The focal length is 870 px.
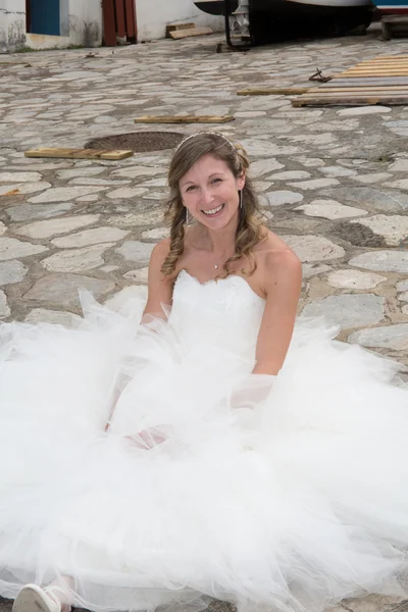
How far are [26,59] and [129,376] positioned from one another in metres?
12.9

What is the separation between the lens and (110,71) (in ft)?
41.6

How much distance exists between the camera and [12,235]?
500 cm

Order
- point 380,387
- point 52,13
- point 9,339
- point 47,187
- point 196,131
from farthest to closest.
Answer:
point 52,13
point 196,131
point 47,187
point 9,339
point 380,387

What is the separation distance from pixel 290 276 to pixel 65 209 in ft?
10.1

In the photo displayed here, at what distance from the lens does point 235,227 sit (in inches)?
110

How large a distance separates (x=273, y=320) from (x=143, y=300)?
2.83ft

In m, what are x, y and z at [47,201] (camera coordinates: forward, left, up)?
(5.68, 1.02, 0.68)

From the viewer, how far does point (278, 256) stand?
2.71 m

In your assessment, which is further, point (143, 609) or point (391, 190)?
point (391, 190)

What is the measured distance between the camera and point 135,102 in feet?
31.0

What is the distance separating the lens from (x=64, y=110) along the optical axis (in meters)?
9.24

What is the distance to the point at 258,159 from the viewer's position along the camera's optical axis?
20.9 ft

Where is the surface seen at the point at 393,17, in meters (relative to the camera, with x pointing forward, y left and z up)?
(14.33, -3.12, 4.75)

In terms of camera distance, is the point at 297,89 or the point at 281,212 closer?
the point at 281,212

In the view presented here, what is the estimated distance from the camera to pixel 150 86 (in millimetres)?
10805

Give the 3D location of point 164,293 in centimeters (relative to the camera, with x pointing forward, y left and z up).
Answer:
(296, 13, 4)

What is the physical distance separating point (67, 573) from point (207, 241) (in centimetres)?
125

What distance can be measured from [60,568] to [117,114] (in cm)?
717

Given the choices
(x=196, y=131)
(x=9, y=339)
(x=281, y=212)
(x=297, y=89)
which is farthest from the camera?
(x=297, y=89)

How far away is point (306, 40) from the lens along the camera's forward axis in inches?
629

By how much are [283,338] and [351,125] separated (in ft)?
16.4

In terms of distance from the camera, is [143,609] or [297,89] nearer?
[143,609]
